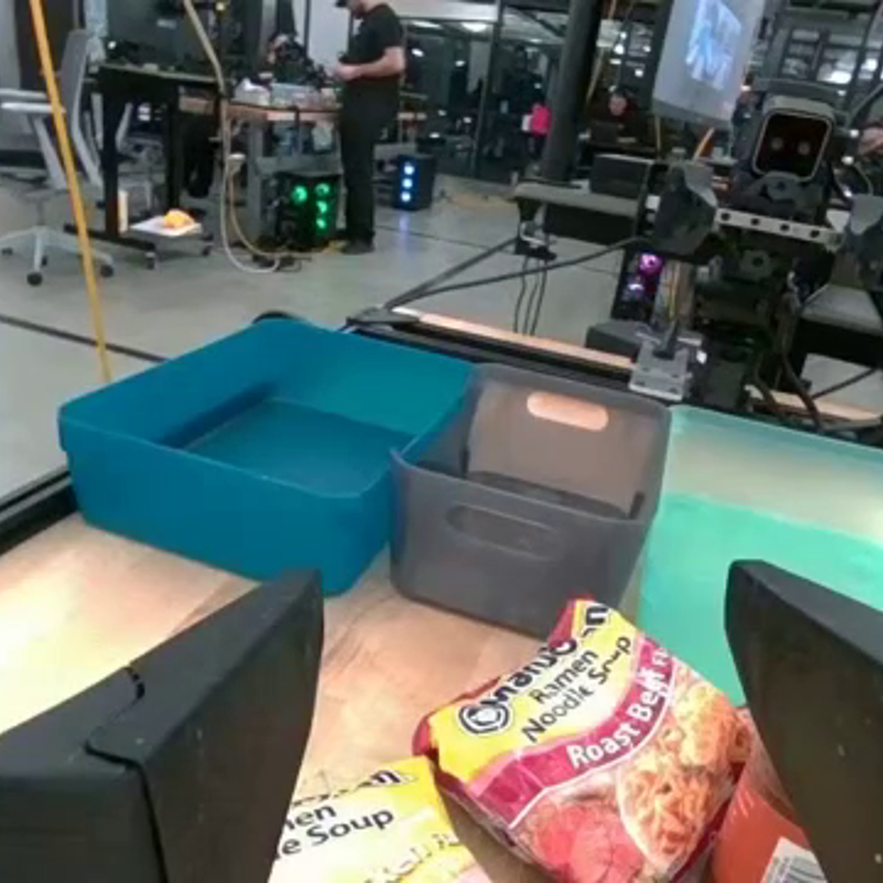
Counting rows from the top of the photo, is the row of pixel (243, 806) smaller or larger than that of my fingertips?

Larger

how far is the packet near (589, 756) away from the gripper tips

Roughly 209 millimeters

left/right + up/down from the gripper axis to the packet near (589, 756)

42 millimeters right / 150 millimeters down

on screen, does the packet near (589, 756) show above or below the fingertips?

Below

